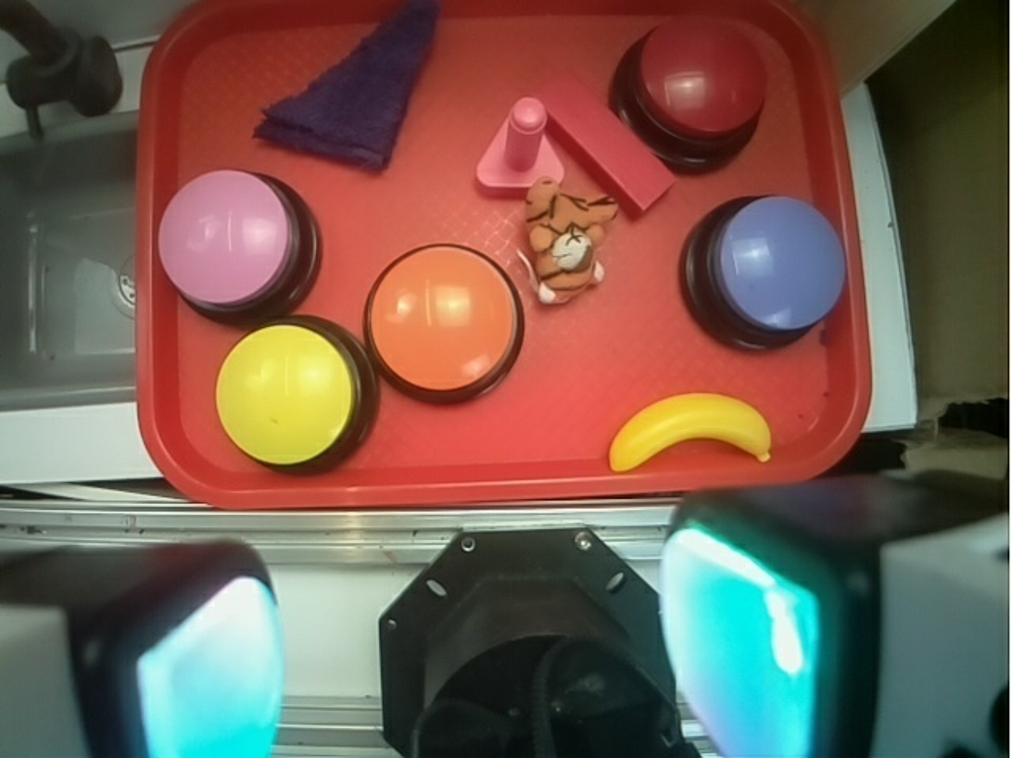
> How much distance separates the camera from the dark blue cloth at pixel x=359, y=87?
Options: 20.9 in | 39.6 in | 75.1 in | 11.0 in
11.0 in
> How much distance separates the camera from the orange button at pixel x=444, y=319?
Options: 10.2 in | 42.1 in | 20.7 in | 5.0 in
10.2 in
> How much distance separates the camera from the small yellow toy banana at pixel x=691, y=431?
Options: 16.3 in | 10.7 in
10.7 in
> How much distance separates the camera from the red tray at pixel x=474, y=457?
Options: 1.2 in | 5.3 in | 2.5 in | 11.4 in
11.4 in
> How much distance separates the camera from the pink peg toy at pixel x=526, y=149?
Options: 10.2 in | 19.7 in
10.2 in
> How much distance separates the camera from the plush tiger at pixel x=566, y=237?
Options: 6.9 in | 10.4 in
10.4 in
